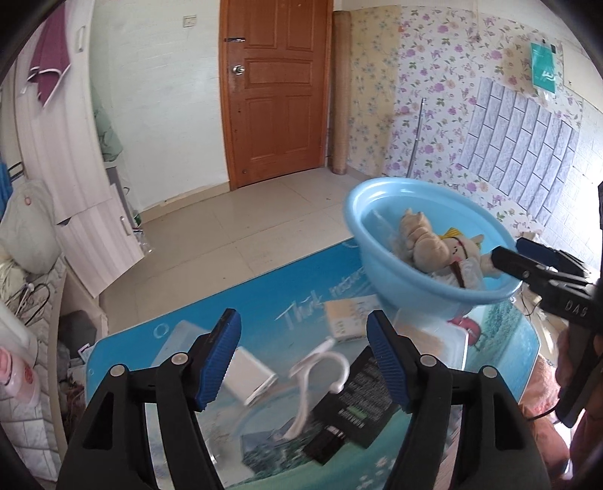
Between the white charger block @ (x=250, y=377) and the cream card pack @ (x=345, y=320), the one more in the foreground is the white charger block.
The distance from the spot at pixel (x=255, y=167) to the white hook-shaped clip @ (x=303, y=390) is 66.3 inches.
Measured from the camera, the small table @ (x=263, y=294) is 11.0 inches away.
